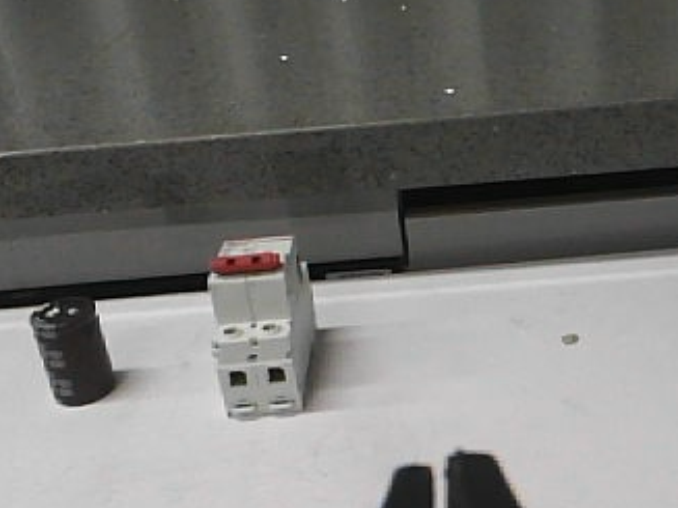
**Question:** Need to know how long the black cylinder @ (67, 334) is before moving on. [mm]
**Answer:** Judging from the image, the black cylinder @ (67, 334) is about 52 millimetres long.

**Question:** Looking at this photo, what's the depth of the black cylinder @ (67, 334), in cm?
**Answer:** Seen from the camera, the black cylinder @ (67, 334) lies at a depth of 48 centimetres.

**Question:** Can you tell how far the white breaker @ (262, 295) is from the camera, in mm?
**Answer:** Relative to the camera, the white breaker @ (262, 295) sits at a depth of 465 millimetres.

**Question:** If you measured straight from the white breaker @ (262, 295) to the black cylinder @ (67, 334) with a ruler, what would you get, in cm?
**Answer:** From the white breaker @ (262, 295) to the black cylinder @ (67, 334) it is 10 centimetres.

